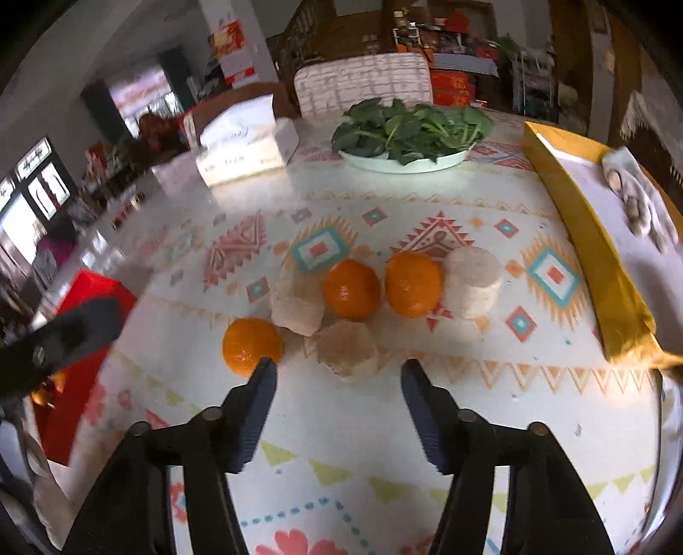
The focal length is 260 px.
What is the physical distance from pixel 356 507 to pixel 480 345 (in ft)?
0.351

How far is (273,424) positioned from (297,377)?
1.23 inches

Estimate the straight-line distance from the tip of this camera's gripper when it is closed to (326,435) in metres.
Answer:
0.037

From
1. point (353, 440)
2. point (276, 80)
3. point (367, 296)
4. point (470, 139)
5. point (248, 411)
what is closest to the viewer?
point (248, 411)

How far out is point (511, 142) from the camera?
264 mm

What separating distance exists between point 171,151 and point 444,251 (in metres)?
3.871

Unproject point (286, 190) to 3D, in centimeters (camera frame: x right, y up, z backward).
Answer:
(-5.8, 11.9, -27.8)

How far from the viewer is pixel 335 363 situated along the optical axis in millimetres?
126

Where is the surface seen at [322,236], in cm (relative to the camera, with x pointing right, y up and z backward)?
(-1.2, 4.8, -21.2)

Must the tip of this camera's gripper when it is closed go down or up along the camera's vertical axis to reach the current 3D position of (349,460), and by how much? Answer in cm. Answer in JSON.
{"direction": "down", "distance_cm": 4.4}

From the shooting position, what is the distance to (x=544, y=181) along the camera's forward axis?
194 mm

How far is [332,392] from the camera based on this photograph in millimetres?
134

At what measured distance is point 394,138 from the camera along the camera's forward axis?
22.5cm

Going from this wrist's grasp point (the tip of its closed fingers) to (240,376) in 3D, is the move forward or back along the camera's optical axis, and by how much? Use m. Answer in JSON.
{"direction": "forward", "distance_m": 0.021}

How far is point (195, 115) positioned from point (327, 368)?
41.91 inches

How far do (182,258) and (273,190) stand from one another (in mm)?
132

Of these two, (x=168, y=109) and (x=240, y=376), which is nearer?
(x=240, y=376)

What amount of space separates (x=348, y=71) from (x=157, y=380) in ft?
2.738

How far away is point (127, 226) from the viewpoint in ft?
1.324

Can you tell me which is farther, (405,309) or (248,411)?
(405,309)

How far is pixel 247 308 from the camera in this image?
0.604 ft

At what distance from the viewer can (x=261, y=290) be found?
0.192 metres

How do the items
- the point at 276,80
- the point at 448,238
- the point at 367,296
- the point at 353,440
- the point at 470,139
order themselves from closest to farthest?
the point at 353,440 → the point at 367,296 → the point at 448,238 → the point at 470,139 → the point at 276,80

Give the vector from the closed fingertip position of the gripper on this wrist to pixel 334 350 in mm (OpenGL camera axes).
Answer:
(-3, 9, 0)

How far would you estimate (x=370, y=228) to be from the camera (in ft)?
0.674

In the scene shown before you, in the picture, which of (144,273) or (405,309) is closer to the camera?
(405,309)

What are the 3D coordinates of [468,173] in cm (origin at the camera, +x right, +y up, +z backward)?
(13.7, 12.7, -22.9)
